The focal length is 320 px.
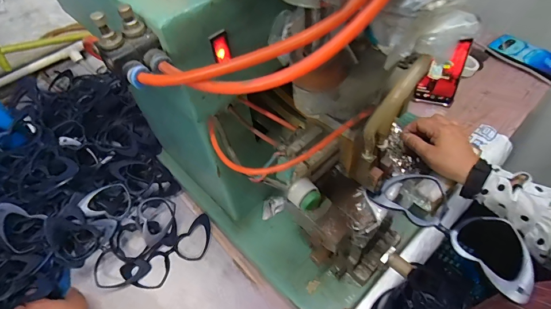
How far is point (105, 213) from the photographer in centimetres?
48.6

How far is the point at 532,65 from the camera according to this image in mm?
695

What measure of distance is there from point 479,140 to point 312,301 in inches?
16.94

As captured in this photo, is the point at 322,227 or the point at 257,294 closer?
the point at 322,227

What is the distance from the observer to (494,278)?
0.872ft

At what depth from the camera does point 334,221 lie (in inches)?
12.69

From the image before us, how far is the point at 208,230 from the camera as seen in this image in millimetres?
527

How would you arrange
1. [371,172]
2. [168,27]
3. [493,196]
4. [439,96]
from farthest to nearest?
[439,96]
[493,196]
[371,172]
[168,27]

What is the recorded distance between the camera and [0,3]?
2.291 ft

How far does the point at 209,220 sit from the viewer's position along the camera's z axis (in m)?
0.53

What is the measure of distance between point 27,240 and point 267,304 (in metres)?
0.35

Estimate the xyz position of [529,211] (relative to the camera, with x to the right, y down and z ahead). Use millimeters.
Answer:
(314, 71, 398)

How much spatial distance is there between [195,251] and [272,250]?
130 mm

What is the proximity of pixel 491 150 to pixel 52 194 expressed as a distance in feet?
2.41

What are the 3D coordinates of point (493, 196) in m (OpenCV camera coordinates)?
(0.282, 0.055, 0.417)

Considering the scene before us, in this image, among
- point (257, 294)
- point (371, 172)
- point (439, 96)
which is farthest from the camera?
point (439, 96)

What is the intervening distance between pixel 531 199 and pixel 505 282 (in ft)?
0.63

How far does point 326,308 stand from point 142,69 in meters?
0.35

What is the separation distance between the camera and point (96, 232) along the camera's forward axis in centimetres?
47.4

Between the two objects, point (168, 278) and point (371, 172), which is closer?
point (371, 172)

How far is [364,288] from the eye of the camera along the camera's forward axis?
0.41m

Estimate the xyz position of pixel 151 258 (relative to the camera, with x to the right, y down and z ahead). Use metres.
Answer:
(-0.195, 0.164, 0.507)

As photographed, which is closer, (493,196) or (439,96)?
(493,196)
